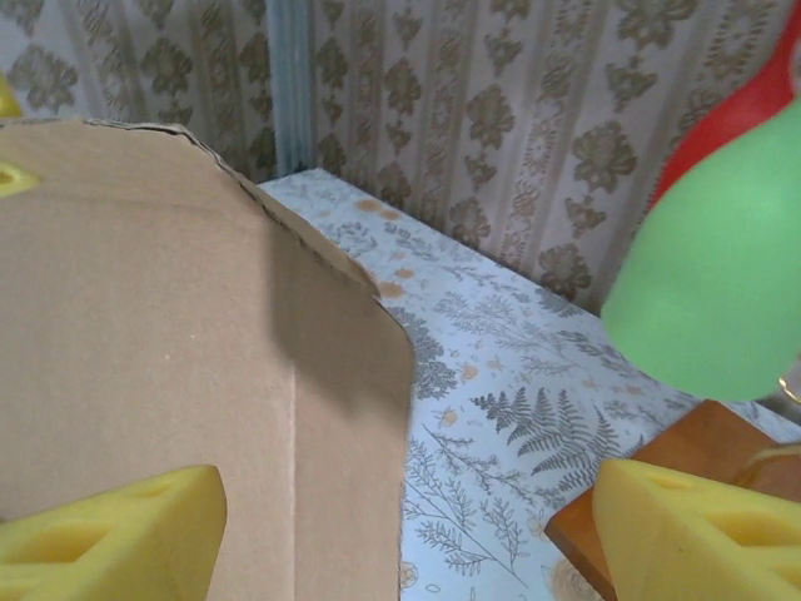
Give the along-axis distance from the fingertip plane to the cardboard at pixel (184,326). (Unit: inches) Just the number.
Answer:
3.4
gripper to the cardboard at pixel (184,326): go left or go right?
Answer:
left
